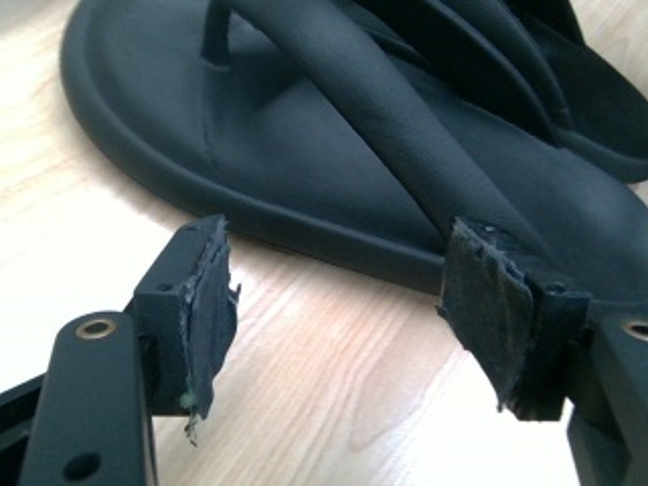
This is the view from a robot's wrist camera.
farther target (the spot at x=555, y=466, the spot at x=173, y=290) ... spot at x=555, y=466
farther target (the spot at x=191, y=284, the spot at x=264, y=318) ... spot at x=264, y=318
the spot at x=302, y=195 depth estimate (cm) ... 16.3
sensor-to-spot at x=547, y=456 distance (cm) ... 17.7
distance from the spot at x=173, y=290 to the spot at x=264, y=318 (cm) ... 9.1
